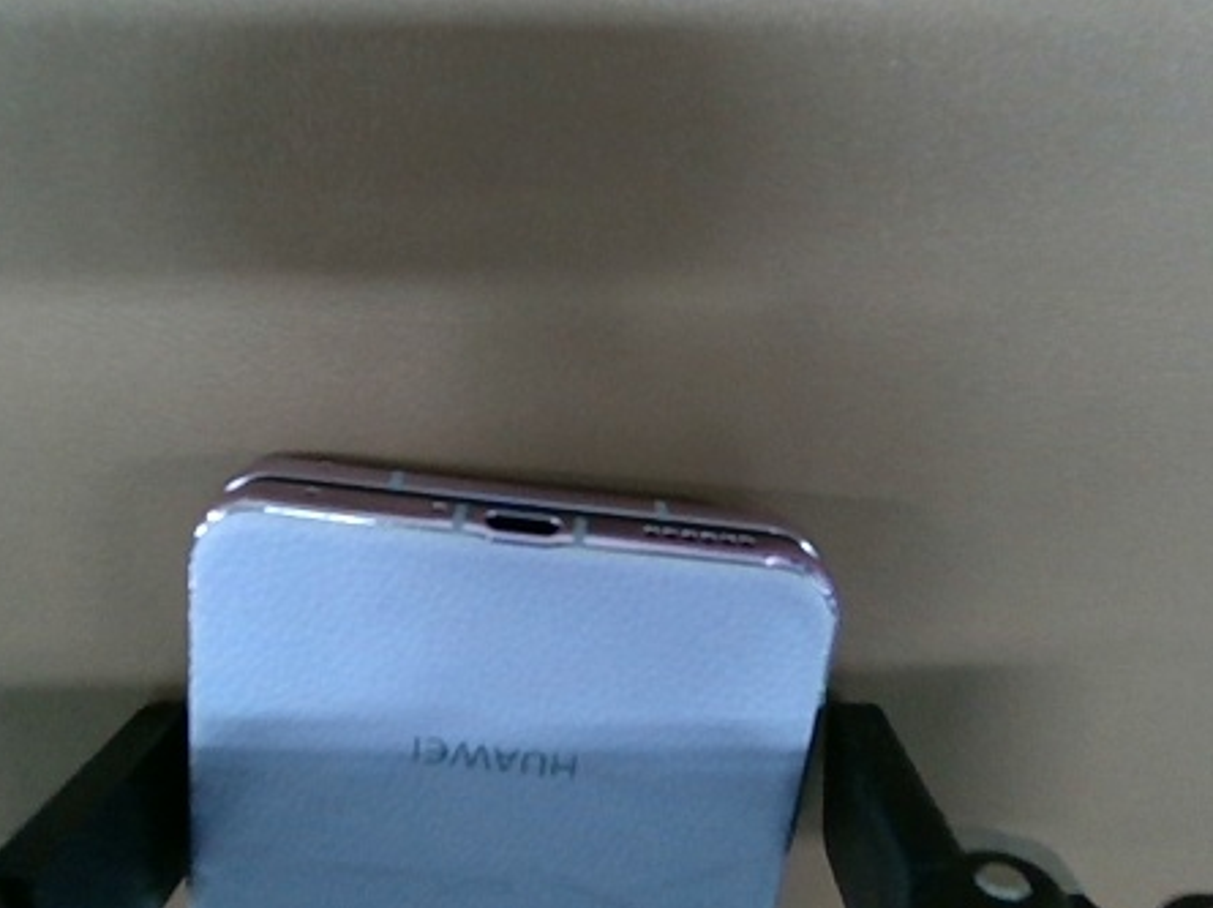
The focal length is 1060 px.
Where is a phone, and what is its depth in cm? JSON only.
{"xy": [502, 718], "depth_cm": 12.6}
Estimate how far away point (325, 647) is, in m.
0.123
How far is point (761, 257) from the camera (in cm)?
12.3
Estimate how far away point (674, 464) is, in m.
0.131
